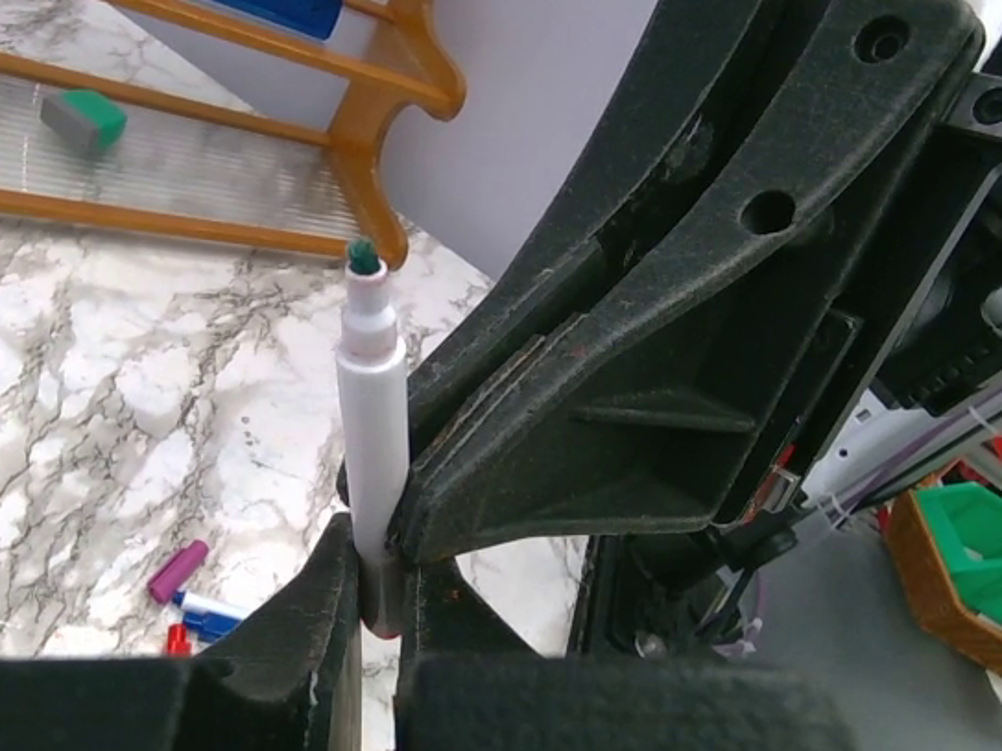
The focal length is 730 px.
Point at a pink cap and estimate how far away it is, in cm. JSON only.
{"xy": [170, 578], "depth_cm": 38.2}
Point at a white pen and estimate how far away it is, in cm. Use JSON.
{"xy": [371, 353], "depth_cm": 9.0}
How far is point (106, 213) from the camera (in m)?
0.513
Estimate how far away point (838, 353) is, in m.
0.136
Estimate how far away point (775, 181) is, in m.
0.116
